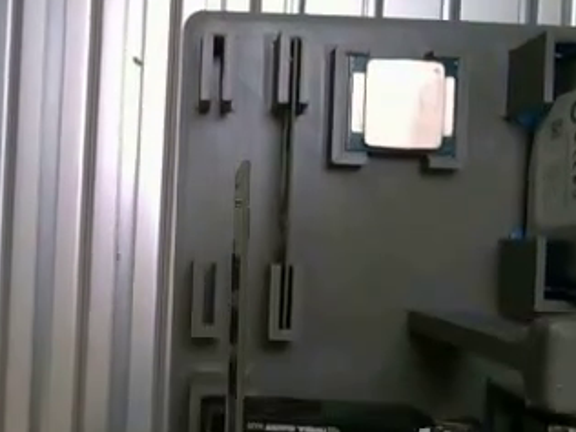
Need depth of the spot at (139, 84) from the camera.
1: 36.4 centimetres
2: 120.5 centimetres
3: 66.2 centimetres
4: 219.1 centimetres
1
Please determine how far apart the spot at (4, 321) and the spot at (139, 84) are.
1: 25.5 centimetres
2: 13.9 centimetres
2
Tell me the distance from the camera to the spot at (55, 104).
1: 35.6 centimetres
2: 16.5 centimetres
1
